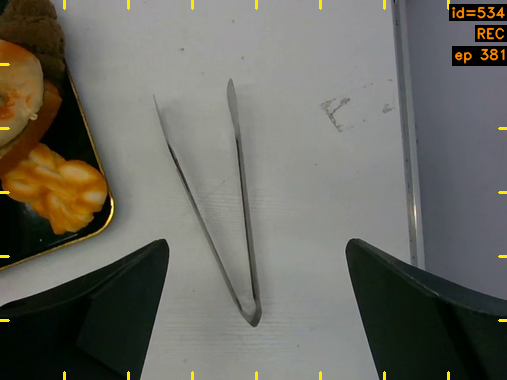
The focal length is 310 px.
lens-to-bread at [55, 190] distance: 31 cm
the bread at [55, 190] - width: 9 cm
